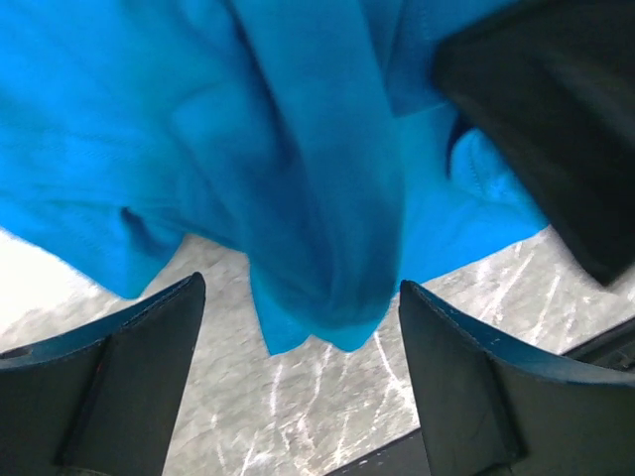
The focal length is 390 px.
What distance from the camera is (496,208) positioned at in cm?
23.7

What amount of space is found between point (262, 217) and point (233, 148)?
0.026 metres

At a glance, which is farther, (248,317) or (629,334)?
(629,334)

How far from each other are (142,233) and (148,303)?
0.061m

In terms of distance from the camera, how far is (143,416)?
0.099 meters

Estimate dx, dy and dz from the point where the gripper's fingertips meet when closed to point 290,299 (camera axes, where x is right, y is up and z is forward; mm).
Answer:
(-5, -6, 9)

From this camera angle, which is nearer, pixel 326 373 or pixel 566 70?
pixel 566 70

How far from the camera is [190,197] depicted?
0.154 meters

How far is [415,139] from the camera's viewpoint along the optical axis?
0.650 ft

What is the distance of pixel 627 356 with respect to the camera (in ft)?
1.145

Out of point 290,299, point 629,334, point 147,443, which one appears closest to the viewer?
point 147,443

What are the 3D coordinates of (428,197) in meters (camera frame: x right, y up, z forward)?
(0.063, 0.024, 0.217)

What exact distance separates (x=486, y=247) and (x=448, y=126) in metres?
0.088

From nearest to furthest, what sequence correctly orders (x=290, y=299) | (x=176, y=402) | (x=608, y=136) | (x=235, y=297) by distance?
(x=608, y=136) < (x=176, y=402) < (x=290, y=299) < (x=235, y=297)

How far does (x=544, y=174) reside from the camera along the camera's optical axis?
0.091 meters

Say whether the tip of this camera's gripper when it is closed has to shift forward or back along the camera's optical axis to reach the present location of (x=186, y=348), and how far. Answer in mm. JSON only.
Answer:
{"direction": "back", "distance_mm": 19}

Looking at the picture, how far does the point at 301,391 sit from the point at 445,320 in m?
0.168

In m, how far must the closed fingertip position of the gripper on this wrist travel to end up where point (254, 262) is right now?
0.021

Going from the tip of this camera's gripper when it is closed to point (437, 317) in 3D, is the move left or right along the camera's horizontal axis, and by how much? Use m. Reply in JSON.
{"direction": "right", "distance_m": 0.038}

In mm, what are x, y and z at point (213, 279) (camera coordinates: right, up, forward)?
(-51, -19, 196)

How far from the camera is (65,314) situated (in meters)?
0.178

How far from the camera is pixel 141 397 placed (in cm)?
9.8

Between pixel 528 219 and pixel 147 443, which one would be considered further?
pixel 528 219

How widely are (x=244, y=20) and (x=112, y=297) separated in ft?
0.447

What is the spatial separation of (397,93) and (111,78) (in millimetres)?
95

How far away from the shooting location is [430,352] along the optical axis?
0.355 feet

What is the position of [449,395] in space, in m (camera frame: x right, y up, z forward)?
(0.032, -0.037, 0.092)
